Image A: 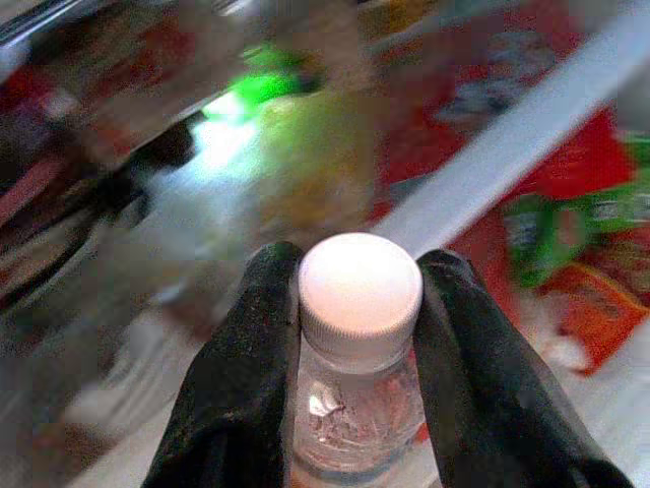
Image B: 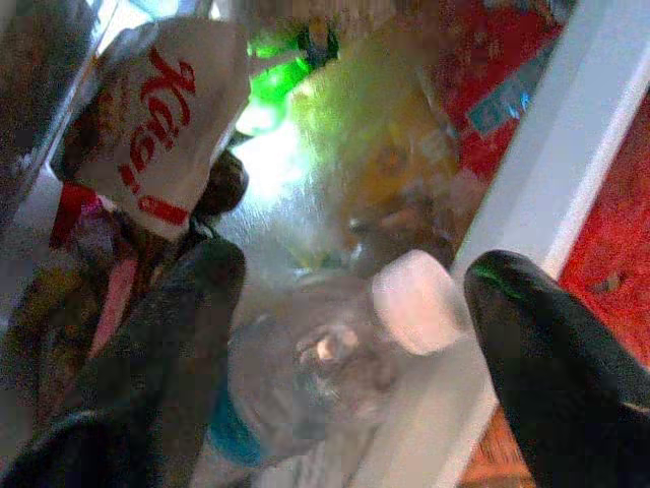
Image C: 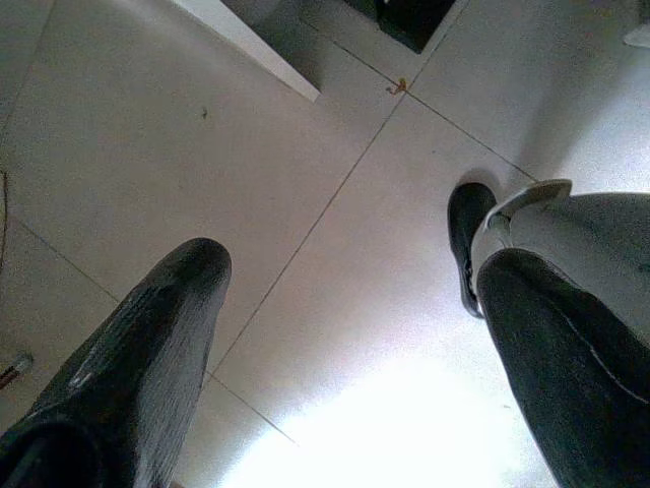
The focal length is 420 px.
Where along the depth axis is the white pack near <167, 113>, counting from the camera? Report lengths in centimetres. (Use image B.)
29.4 cm
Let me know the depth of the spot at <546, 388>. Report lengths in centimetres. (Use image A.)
6.0 cm
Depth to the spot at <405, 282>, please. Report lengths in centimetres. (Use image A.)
8.6 cm
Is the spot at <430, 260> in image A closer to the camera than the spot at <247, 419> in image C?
Yep
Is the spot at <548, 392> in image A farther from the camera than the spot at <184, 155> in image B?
Nope
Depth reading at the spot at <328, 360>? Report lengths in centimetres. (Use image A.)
9.0 cm
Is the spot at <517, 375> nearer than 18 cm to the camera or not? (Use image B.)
Yep
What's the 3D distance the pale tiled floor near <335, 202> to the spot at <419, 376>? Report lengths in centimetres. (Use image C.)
30.2 cm
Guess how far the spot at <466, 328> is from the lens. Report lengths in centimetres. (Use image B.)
10.5 cm
